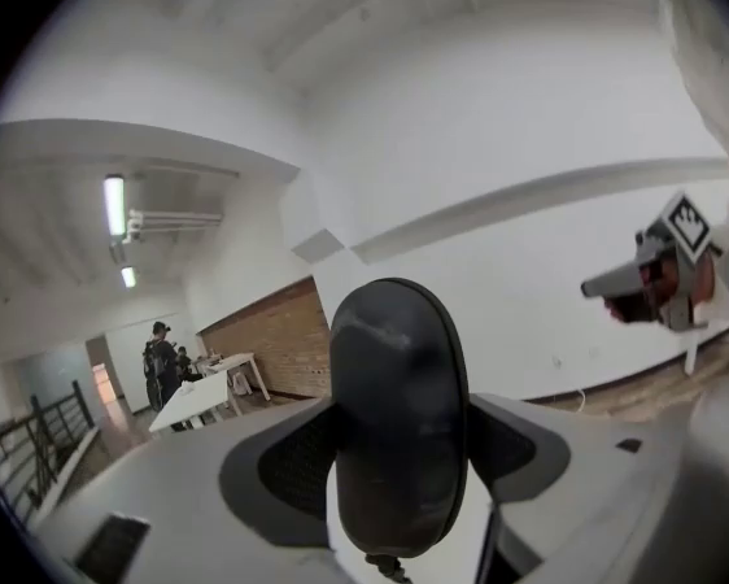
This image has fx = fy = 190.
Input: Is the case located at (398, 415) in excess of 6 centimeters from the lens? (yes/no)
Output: Yes.
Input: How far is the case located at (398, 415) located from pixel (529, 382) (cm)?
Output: 154
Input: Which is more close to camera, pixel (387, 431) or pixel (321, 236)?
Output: pixel (387, 431)
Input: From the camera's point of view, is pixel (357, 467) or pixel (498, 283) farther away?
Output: pixel (498, 283)
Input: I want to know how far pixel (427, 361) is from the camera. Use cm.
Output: 8
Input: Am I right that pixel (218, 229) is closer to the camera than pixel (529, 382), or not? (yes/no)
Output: No.
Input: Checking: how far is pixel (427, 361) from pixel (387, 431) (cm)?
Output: 4
